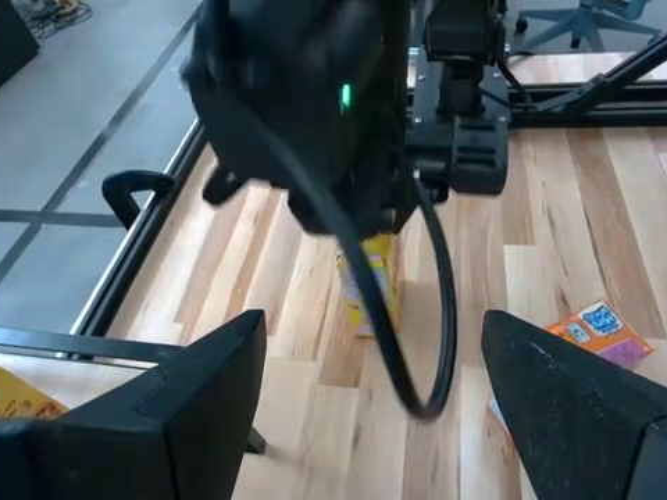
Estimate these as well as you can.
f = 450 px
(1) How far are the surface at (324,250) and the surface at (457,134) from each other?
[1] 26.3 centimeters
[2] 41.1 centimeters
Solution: [1]
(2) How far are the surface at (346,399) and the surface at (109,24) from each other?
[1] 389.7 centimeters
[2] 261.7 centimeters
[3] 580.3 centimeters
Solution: [1]
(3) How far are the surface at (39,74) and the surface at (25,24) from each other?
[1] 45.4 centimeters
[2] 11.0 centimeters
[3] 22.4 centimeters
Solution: [1]
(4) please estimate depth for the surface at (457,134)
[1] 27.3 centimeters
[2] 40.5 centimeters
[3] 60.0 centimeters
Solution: [1]
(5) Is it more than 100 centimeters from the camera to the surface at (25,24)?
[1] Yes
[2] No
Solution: [1]
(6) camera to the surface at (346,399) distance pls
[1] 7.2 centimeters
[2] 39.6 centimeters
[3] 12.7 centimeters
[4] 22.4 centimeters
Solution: [2]
